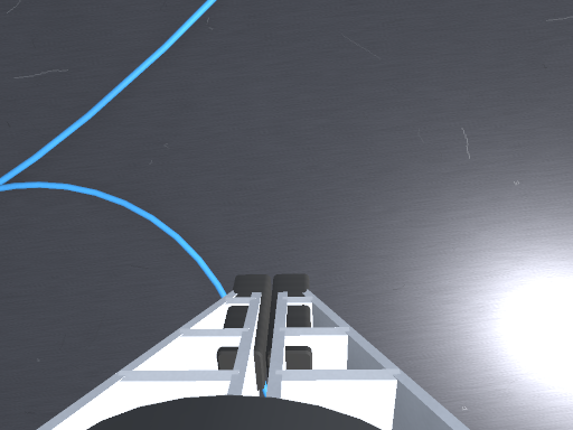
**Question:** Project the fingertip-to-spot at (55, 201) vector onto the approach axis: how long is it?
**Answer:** 9.2 cm

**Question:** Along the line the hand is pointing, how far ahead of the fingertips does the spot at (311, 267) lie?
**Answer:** 7.9 cm

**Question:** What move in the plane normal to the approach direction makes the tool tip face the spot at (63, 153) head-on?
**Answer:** left: 11.8 cm / up: 1.0 cm

